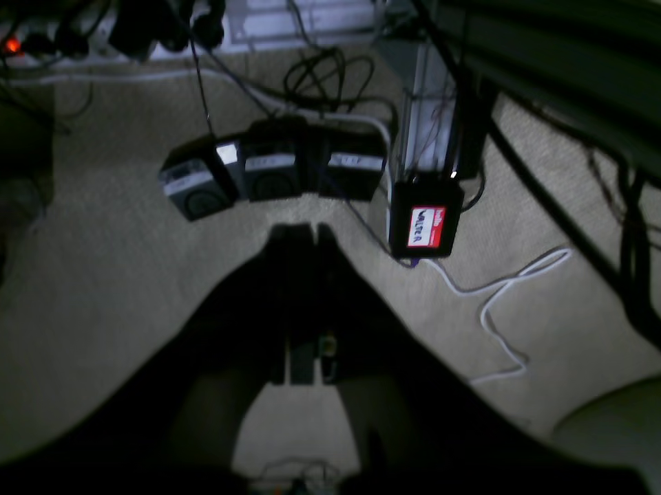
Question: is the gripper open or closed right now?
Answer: it looks closed, with its dark fingers together in the middle.

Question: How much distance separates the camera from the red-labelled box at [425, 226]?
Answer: Estimated at 607 millimetres.

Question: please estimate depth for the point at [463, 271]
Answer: It's 796 millimetres away.

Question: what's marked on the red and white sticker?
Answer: dark handwriting on the white part

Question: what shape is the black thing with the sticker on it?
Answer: it's boxy, roughly square with slightly rounded corners.

